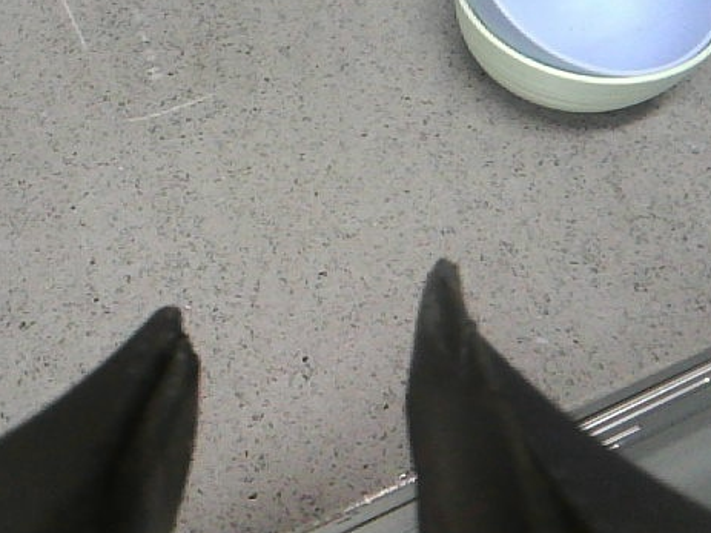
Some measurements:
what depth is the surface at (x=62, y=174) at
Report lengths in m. 0.375 m
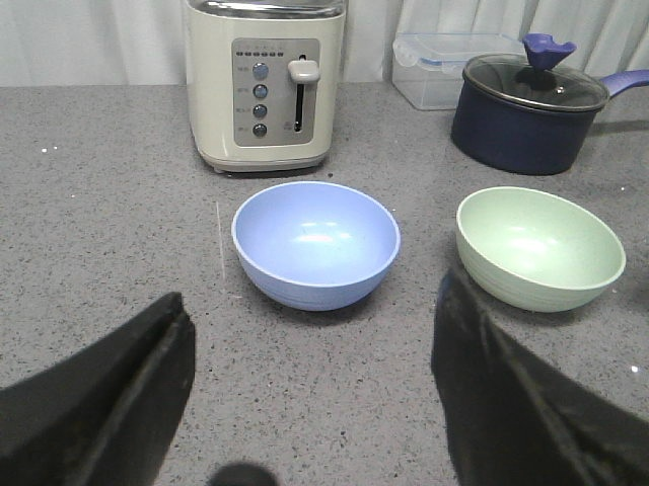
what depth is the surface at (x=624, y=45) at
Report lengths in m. 0.862 m
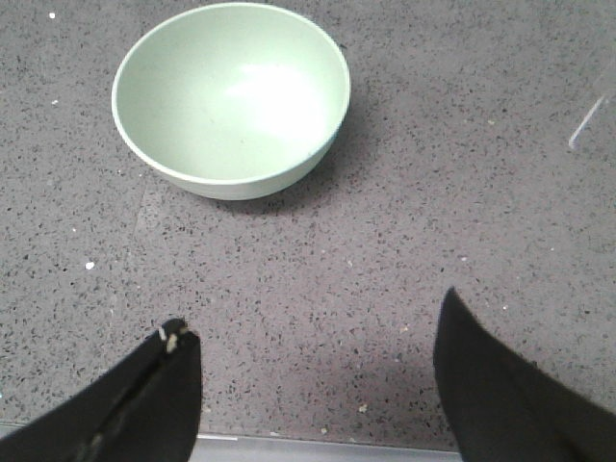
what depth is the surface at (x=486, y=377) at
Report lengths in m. 0.087 m
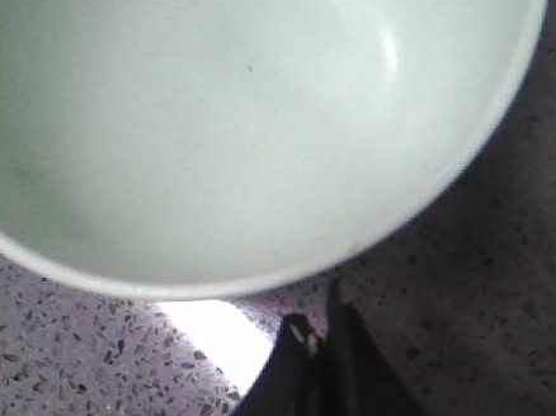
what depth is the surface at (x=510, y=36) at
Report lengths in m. 0.106 m
